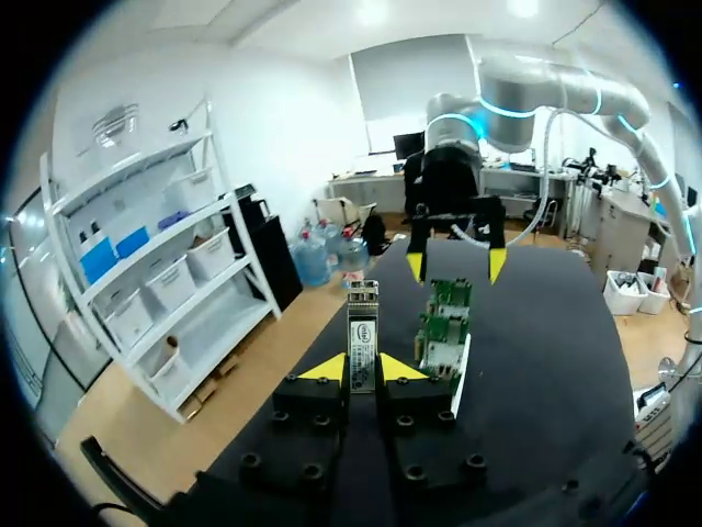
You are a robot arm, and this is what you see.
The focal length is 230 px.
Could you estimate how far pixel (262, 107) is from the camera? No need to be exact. ~170 centimeters.
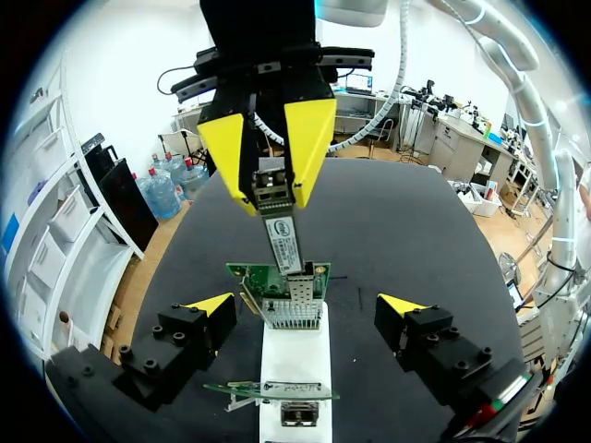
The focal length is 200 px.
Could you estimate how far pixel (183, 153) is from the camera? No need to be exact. ~162 centimeters.
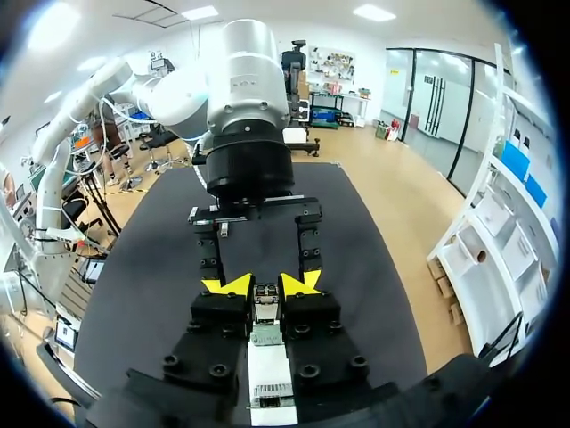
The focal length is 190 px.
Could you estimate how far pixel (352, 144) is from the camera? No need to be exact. ~273 centimeters.
